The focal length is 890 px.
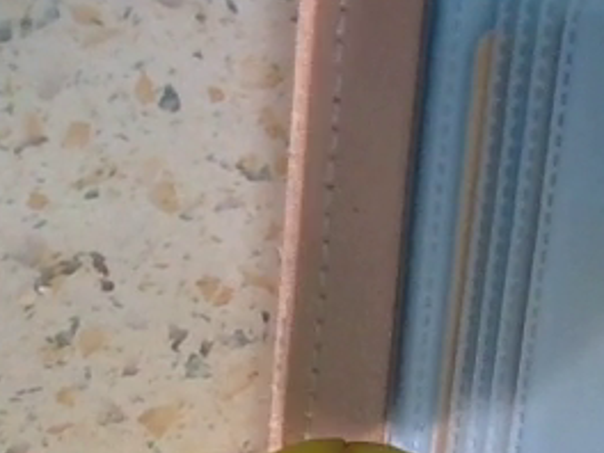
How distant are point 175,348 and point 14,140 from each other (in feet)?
0.091

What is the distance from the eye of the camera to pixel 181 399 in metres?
0.097

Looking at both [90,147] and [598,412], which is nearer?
[90,147]

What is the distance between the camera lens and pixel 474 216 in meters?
0.096

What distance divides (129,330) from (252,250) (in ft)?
0.049

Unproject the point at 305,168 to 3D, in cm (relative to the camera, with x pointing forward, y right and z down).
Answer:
(9.4, 0.0, -0.6)

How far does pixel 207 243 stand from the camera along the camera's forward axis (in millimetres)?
92

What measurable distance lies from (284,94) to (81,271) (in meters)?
0.027

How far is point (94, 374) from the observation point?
0.301 feet

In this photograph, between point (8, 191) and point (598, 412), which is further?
point (598, 412)

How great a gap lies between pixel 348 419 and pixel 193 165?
0.034 m

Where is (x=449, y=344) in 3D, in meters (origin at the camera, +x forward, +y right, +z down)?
(0.101, 0.017, 0.013)

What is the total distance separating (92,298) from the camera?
0.292ft

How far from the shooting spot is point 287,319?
99 mm

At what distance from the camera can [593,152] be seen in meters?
0.098

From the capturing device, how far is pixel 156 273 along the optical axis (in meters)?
0.091

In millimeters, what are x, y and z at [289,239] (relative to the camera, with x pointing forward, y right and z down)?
(97, -1, 1)

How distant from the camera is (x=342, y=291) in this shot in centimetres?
9.8
